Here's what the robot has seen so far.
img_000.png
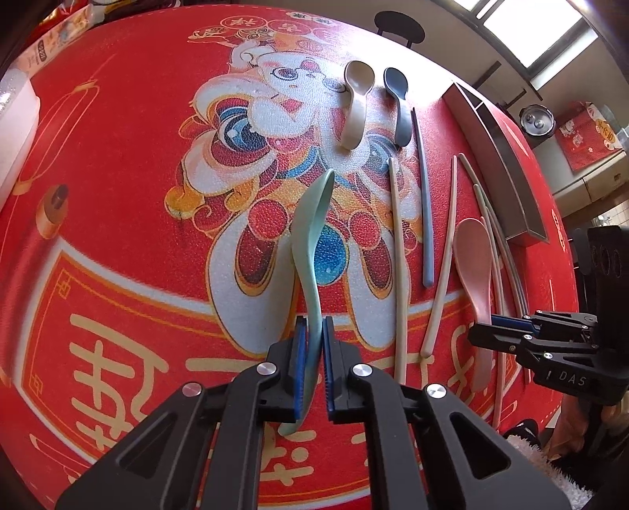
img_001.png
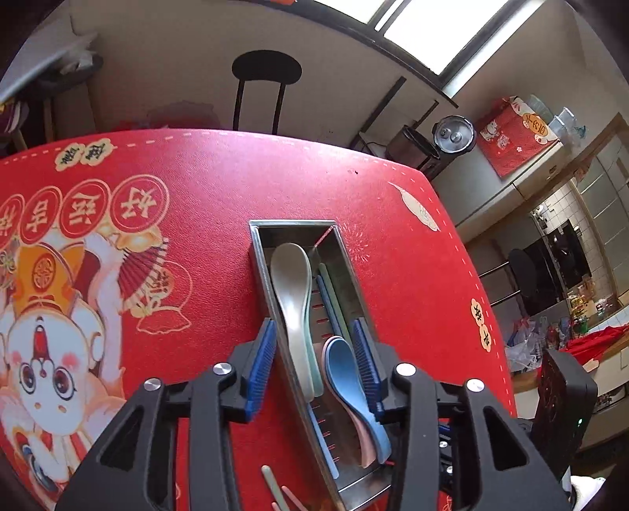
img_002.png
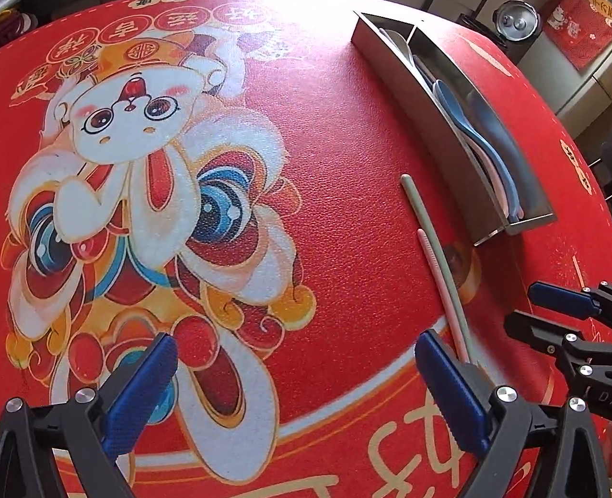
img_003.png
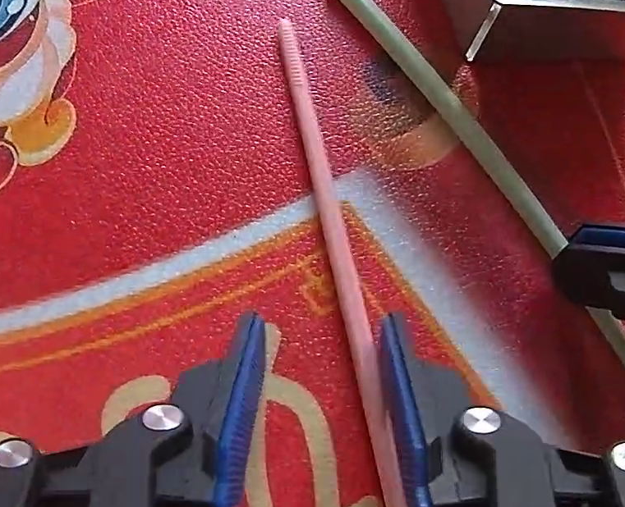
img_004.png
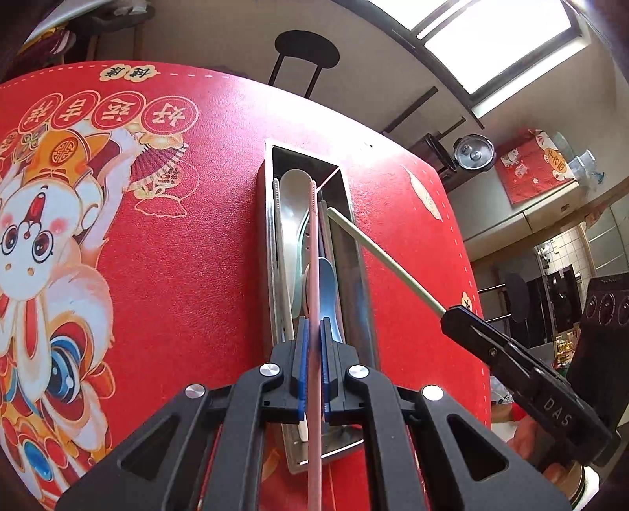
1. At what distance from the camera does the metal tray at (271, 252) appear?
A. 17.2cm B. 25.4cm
A.
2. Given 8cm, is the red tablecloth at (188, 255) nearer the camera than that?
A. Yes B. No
B.
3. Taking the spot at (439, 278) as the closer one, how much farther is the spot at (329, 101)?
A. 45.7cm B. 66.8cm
B.
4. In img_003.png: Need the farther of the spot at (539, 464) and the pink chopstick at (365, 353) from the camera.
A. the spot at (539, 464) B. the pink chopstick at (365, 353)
B.
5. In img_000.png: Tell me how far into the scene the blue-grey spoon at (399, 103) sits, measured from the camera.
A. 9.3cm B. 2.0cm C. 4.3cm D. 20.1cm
D.
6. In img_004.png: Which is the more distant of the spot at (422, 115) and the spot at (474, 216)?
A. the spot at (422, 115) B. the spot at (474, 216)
B.
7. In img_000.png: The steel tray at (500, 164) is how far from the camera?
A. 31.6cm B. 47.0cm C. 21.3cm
C.
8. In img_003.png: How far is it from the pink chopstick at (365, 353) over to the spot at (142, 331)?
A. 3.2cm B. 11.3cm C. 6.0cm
C.
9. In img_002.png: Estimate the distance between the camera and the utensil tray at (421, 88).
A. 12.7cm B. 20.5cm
B.
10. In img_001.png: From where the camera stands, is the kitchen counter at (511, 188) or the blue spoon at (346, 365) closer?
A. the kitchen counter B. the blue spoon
B.
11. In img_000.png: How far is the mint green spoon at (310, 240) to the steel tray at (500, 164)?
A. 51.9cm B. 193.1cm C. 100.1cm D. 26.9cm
D.
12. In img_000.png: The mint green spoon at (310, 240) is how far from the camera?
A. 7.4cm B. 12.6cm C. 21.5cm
B.
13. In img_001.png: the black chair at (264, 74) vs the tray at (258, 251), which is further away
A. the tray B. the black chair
B.
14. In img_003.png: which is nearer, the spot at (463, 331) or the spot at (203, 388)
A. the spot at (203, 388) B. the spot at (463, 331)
A.
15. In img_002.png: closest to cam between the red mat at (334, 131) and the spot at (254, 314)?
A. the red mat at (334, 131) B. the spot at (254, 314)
B.
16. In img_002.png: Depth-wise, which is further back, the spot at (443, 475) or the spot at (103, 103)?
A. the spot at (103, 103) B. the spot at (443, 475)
A.
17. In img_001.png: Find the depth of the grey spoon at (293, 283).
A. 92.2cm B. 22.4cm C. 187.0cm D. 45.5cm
B.
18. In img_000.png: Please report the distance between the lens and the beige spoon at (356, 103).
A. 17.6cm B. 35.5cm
A.
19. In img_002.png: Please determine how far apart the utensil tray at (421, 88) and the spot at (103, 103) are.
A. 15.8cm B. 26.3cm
B.
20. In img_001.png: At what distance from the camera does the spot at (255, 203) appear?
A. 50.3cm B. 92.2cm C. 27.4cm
C.
